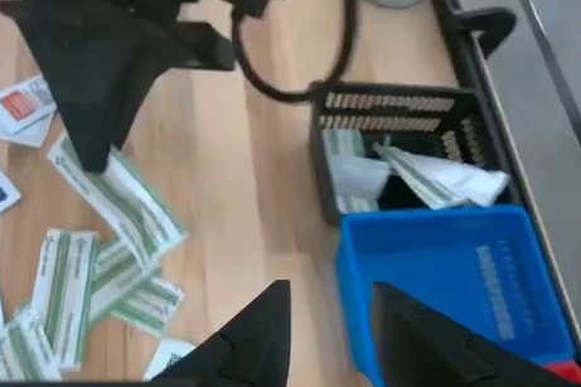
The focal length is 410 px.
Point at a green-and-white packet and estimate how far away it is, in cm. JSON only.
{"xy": [61, 296], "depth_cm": 25.9}
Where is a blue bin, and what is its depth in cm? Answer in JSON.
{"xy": [459, 256], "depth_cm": 34.4}
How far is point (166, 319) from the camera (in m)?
0.272
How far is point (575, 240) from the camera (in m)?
1.572
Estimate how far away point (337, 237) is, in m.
0.326
